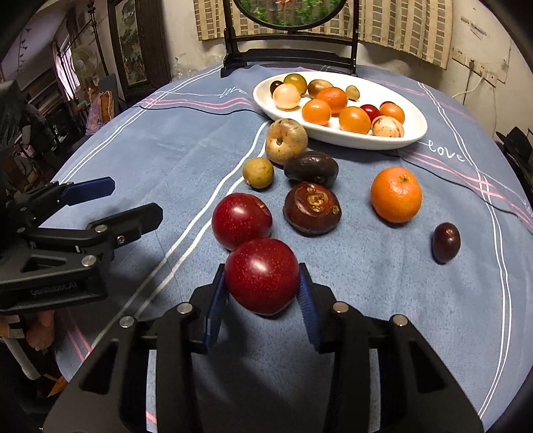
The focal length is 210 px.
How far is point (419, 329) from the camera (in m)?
0.091
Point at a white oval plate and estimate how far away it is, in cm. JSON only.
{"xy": [374, 94], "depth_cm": 28.0}
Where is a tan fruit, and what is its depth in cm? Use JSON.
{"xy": [285, 142], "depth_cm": 17.6}
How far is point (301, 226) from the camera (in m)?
0.138
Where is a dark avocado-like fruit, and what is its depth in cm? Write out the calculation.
Pixel: (315, 167)
Edges: (308, 182), (315, 151)
Size in the image = √((315 − 308)² + (182 − 151)²) = 32 px
True size ≈ 2.4 cm
Depth = focal length × true size / size in the image = 210 × 2.4 / 32 = 15.8 cm
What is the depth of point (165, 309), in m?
0.116
